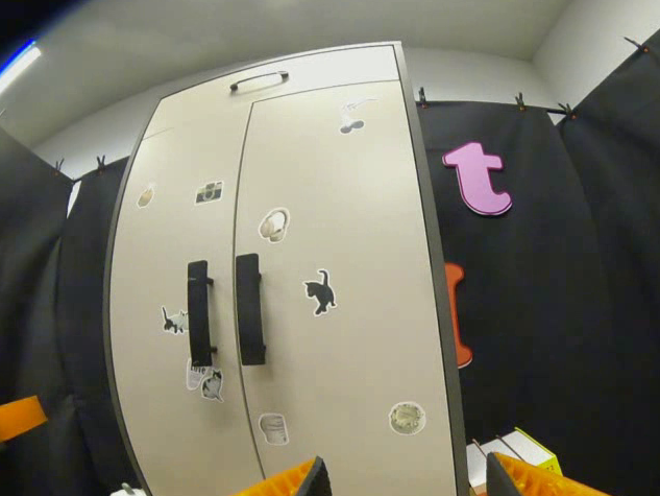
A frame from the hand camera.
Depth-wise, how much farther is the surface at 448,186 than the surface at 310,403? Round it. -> 54 centimetres
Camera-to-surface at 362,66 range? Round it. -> 53 centimetres
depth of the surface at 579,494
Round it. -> 6 centimetres
